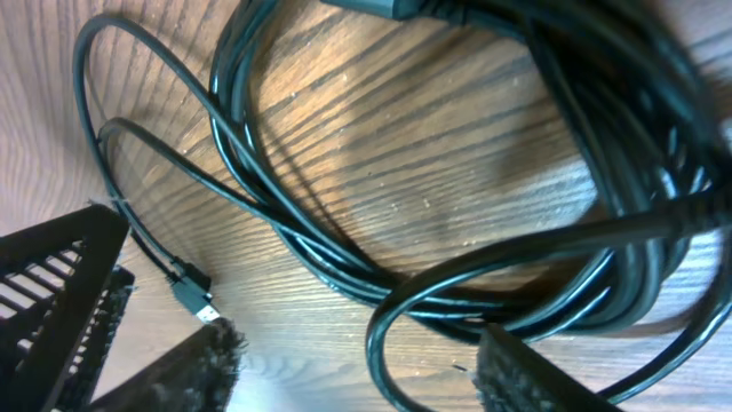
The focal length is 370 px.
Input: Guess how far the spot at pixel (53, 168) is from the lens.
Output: 26.5 centimeters
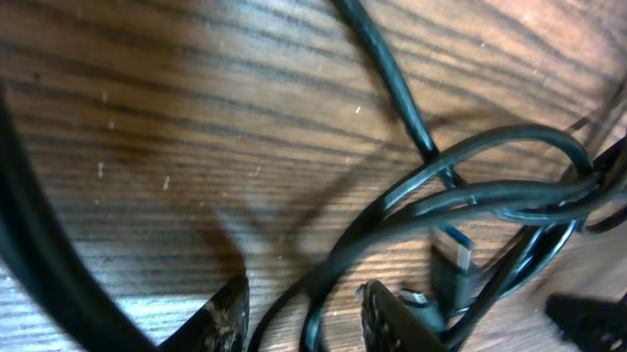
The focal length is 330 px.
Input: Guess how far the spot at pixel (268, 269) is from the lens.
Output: 9.7 centimeters
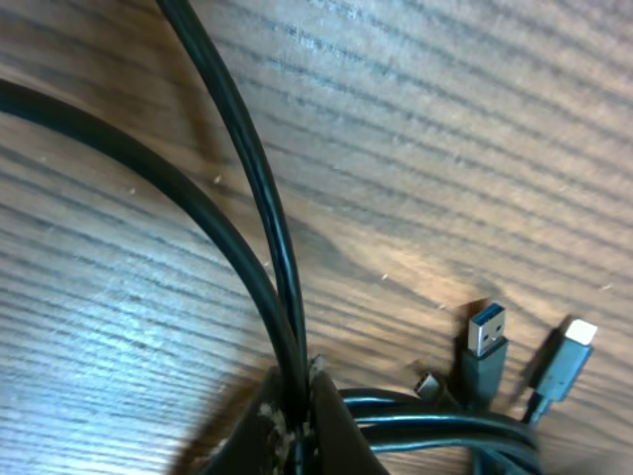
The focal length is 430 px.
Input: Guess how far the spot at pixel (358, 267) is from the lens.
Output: 12.0 centimeters
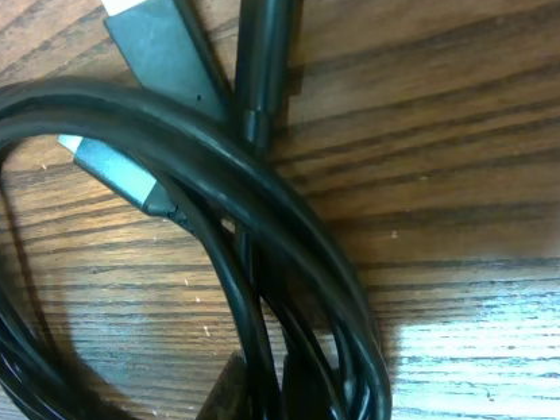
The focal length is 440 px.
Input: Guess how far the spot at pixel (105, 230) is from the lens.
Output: 11.6 centimeters
